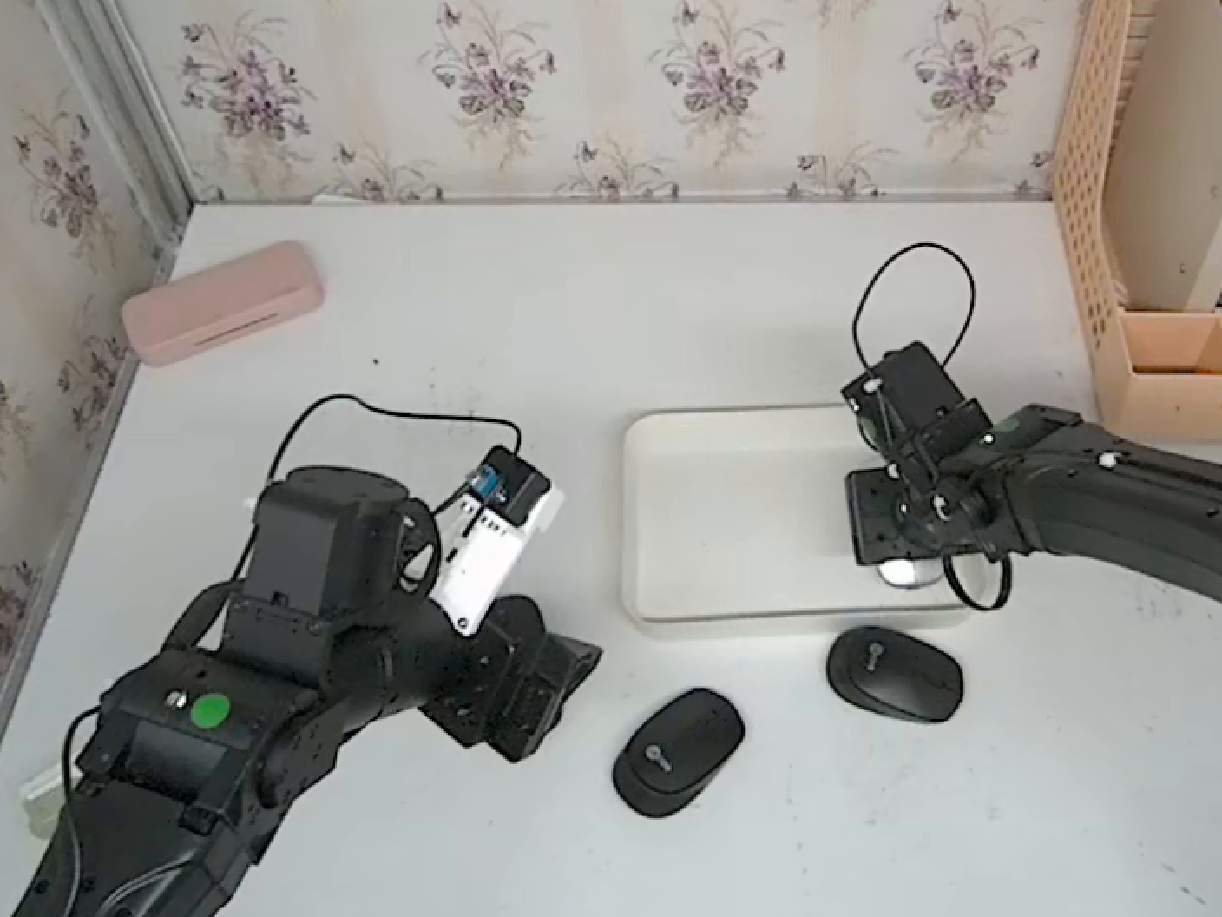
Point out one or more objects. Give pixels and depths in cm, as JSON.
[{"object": "pink pencil case", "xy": [195, 310], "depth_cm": 111.5}, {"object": "beige folder", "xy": [1202, 110], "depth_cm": 100.9}]
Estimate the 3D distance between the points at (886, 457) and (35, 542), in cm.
70.2
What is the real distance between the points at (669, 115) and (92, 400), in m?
0.57
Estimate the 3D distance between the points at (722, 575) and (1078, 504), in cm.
38.6
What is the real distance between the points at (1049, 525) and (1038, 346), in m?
0.47
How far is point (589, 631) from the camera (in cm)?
95.5
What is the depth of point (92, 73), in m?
1.10
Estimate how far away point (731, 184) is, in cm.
126.1
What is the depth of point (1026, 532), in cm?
69.2
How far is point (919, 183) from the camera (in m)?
1.25
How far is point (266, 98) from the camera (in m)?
1.18
